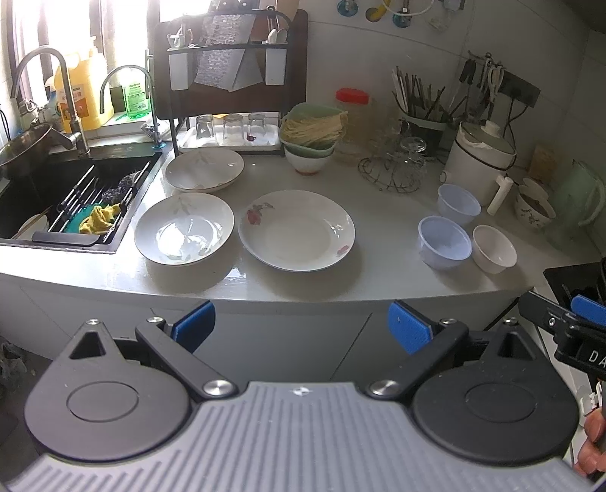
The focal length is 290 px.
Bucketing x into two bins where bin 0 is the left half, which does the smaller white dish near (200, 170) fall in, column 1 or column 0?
column 0
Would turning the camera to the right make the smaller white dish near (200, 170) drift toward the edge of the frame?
yes
